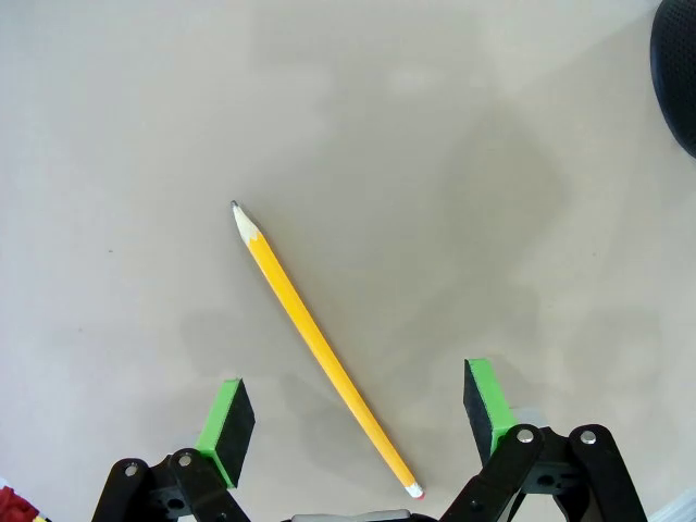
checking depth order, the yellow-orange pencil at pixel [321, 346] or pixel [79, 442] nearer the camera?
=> The yellow-orange pencil at pixel [321, 346], I think.
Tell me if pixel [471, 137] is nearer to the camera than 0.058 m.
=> no
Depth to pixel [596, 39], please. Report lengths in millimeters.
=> Close to 109 mm.
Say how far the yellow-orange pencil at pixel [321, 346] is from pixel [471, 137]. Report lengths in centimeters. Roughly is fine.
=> Around 10 cm, point to point.
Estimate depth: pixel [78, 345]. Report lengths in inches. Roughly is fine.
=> About 7 in from the camera.
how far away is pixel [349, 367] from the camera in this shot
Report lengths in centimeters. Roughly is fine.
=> Estimated at 17 cm.
